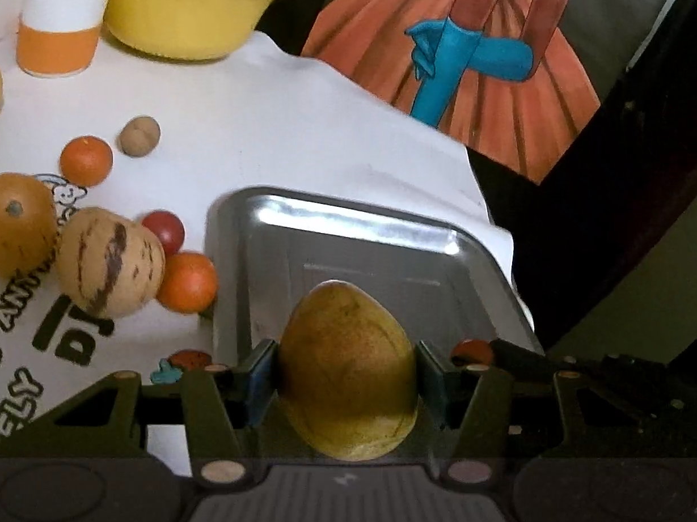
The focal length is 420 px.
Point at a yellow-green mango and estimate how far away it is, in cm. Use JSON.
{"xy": [347, 365], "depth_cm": 12.8}
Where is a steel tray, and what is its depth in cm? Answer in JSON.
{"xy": [371, 251], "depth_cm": 28.7}
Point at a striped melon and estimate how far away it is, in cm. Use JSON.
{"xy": [110, 268], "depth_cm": 14.4}
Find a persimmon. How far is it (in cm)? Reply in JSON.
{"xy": [11, 223], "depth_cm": 13.8}
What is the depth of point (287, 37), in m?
0.730
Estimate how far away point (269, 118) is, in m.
0.376
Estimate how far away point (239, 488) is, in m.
0.055
